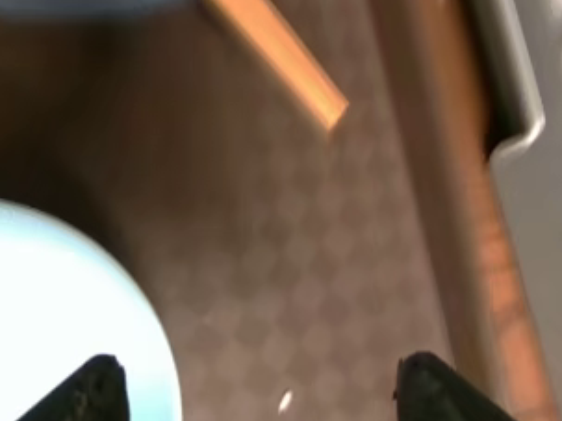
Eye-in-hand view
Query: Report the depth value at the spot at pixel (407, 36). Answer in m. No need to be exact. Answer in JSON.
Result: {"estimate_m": 0.26}
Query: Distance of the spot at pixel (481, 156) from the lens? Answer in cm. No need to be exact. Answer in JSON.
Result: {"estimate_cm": 28}
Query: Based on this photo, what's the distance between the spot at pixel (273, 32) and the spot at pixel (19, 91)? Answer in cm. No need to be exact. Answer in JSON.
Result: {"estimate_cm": 10}
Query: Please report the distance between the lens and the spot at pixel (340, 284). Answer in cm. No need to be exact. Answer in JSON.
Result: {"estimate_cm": 24}
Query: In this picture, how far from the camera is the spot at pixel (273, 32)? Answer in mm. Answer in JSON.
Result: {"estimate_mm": 175}
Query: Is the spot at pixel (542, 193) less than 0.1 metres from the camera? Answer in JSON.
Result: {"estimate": false}
